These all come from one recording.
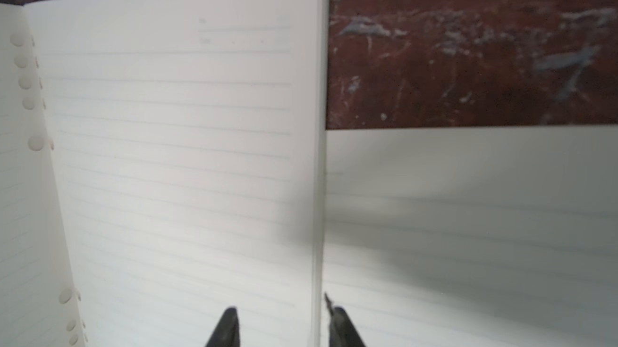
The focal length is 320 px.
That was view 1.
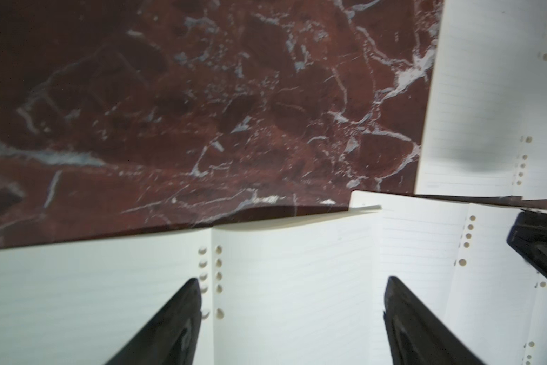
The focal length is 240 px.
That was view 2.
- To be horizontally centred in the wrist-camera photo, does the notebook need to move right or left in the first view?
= right
